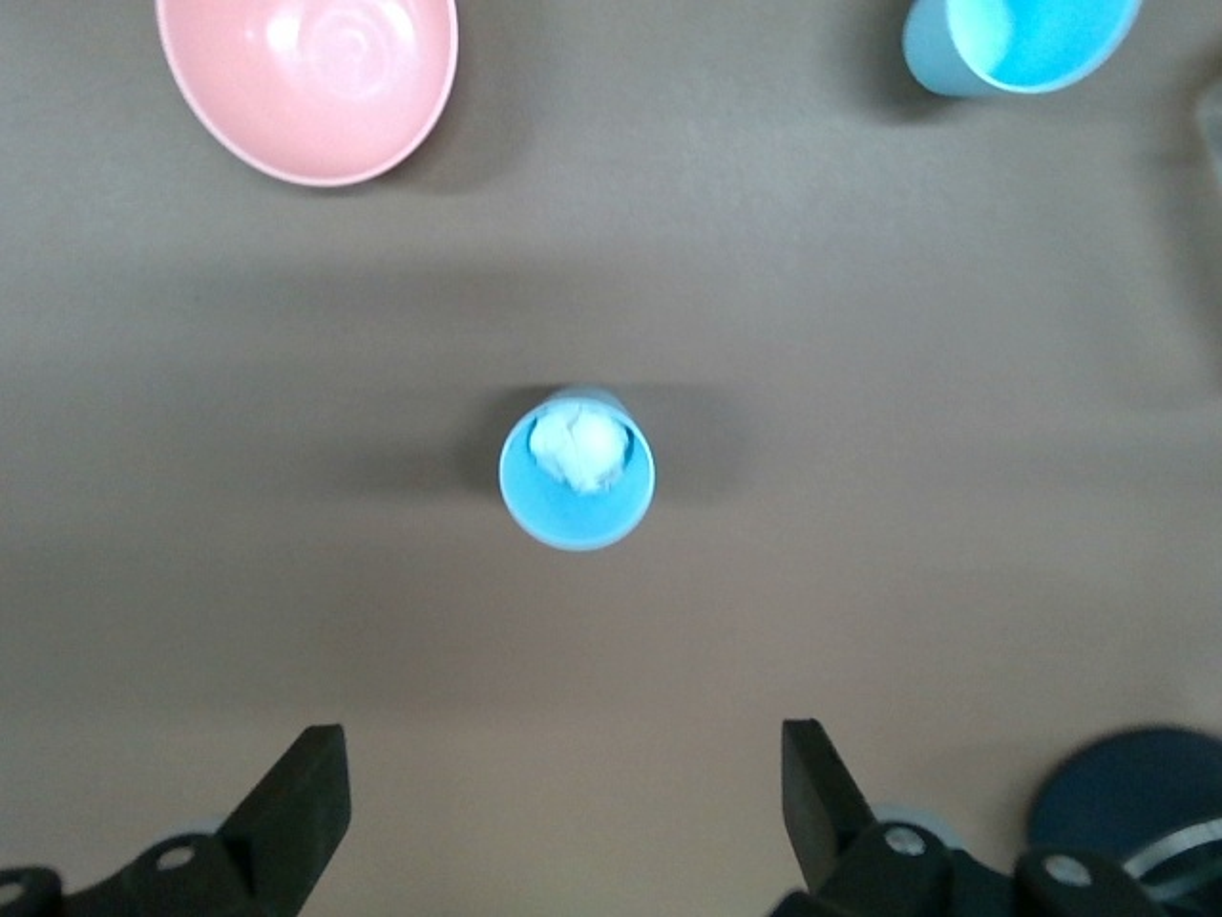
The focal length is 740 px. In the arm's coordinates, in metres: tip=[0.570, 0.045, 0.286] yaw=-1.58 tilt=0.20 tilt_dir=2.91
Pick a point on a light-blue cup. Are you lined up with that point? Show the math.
Light-blue cup: pixel (1028, 58)
Going straight down, the gripper lands at: (611, 423)
Error right in the picture ≈ 0.202 m
Error up in the picture ≈ 0.183 m
Picture right, in the arm's axes = (cos(yaw), sin(yaw)) = (cos(-1.58), sin(-1.58)) = (-0.009, -1.000)
Picture up, in the arm's axes = (-sin(yaw), cos(yaw)) = (1.000, -0.009)
Move = error right × picture right + error up × picture up = 0.202 × (-0.009, -1.000) + 0.183 × (1.000, -0.009) = (0.181, -0.204) m
New position = tip + move = (0.570, 0.045) + (0.181, -0.204) = (0.751, -0.159) m
Length of the move = √(0.181² + (-0.204)²) = 0.273 m
Lined up (within 0.02 m)? 0.273 ≥ 0.02, so no
